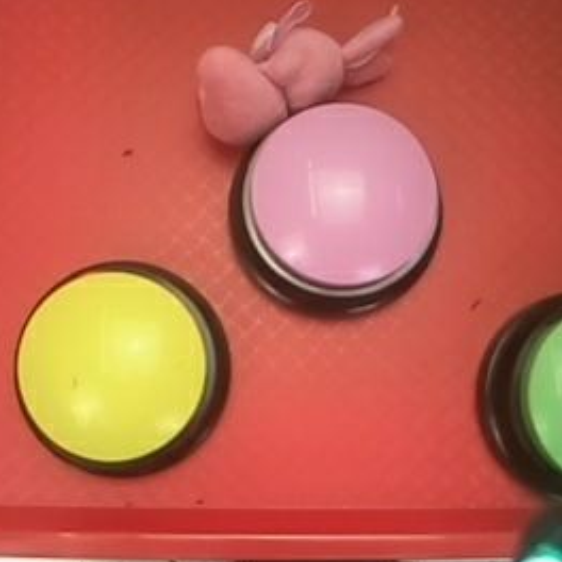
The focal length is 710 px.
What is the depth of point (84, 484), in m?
0.284
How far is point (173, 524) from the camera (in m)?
0.278
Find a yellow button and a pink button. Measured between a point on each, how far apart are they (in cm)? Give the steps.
Yellow button: at (122, 371), depth ≈ 25.1 cm
Pink button: at (341, 201), depth ≈ 26.0 cm
Gap across the image ≈ 10.1 cm
Depth gap = 26.0 − 25.1 = 0.9 cm
Distance = √(gap across the image² + depth gap²) = √(10.1² + 0.9²) = 10.1 cm
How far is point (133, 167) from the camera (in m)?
0.294
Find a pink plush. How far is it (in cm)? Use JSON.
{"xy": [288, 69], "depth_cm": 26.0}
